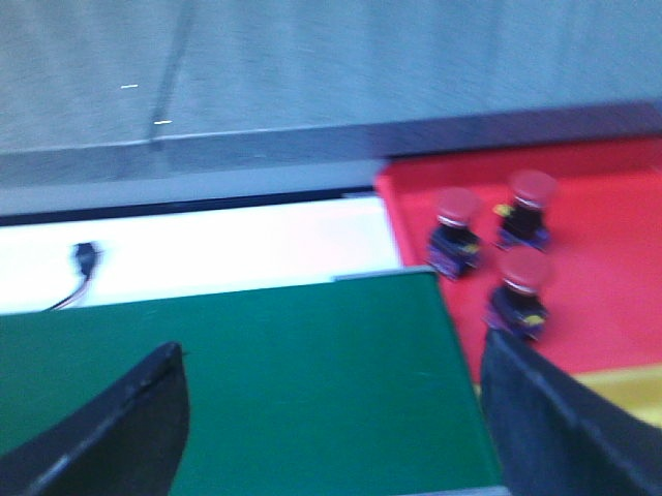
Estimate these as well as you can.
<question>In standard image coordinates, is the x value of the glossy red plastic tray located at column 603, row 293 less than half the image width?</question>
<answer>no</answer>
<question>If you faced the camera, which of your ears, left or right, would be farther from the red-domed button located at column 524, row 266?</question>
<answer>right</answer>
